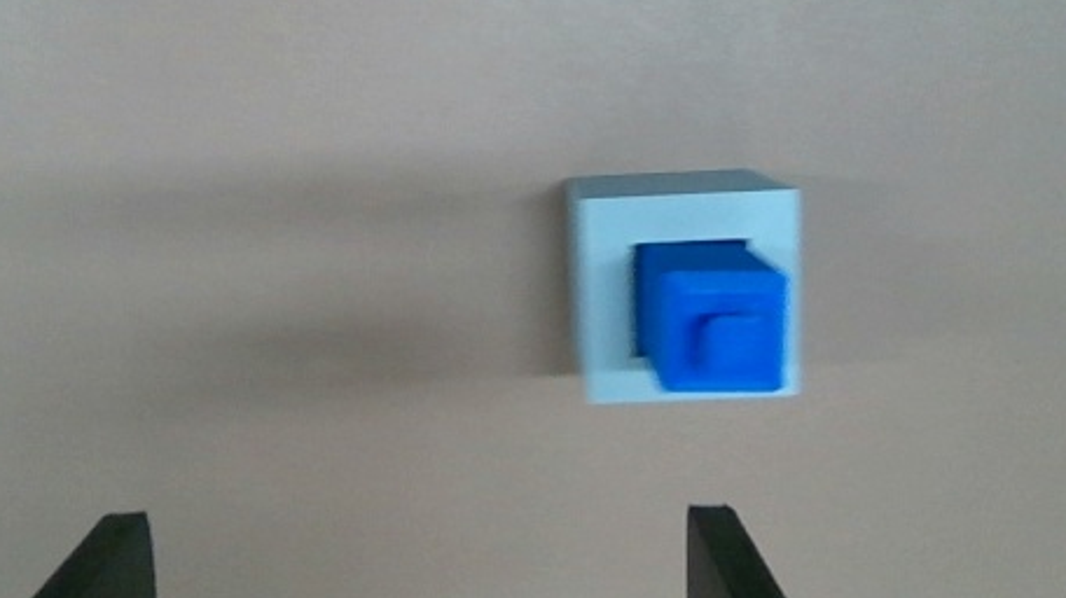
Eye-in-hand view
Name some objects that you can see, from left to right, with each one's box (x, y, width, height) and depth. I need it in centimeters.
1. blue square block: [566, 171, 233, 233]; 38.0 cm
2. blue square block: [634, 241, 154, 151]; 32.6 cm

